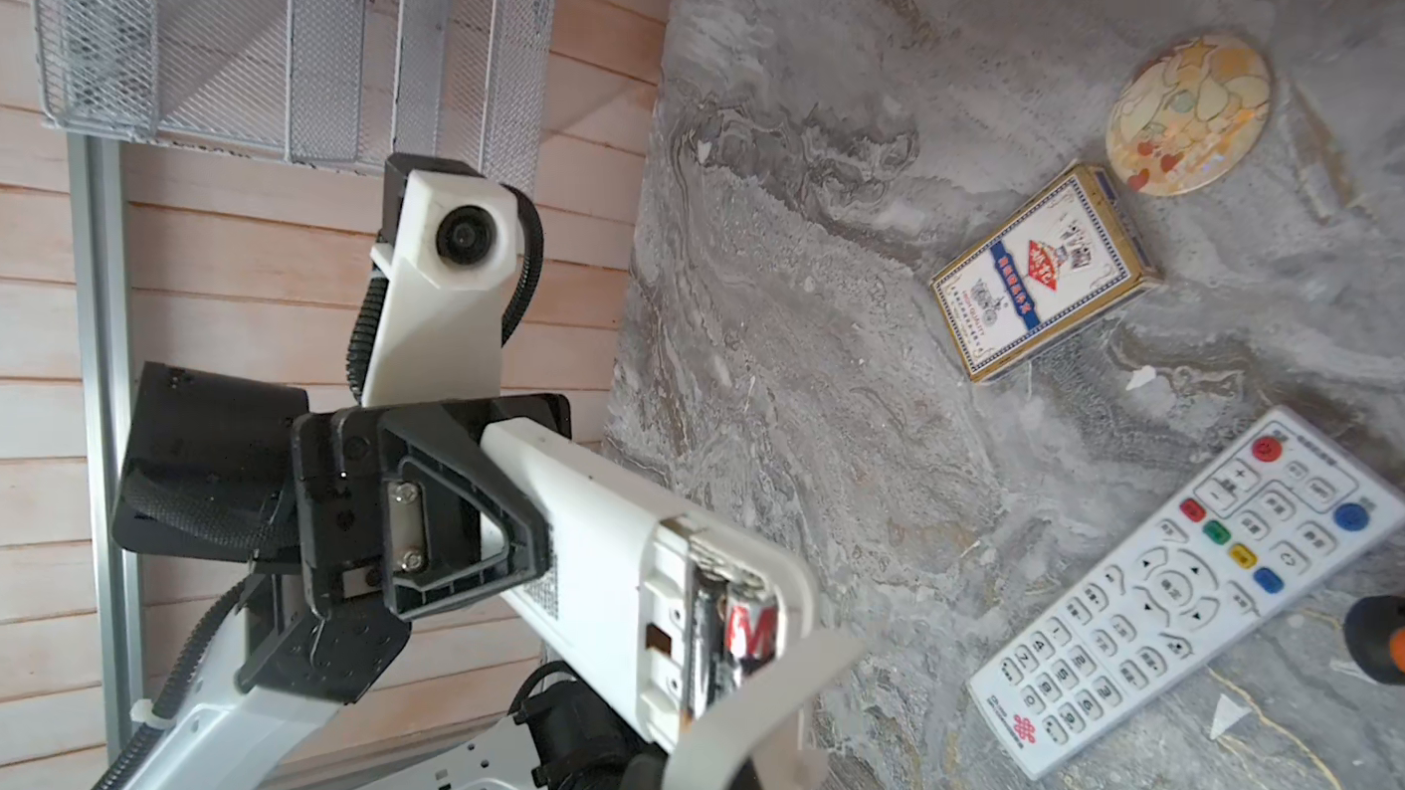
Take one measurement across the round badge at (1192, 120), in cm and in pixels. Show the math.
Actual span ~ 5.6 cm
Edges: (1151, 60), (1228, 172)
Apparent span = sqrt((1228 - 1151)**2 + (172 - 60)**2) = 136 px
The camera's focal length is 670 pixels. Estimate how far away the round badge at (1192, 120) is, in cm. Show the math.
Distance = focal length * actual span / apparent span = 670 * 5.6 / 136 = 27.6 cm
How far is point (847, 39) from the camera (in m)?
0.44
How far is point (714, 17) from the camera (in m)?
0.56
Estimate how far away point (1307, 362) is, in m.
0.25
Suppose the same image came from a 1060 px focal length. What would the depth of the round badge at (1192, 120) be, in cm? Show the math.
Distance = focal length * actual span / apparent span = 1060 * 5.6 / 136 = 43.6 cm
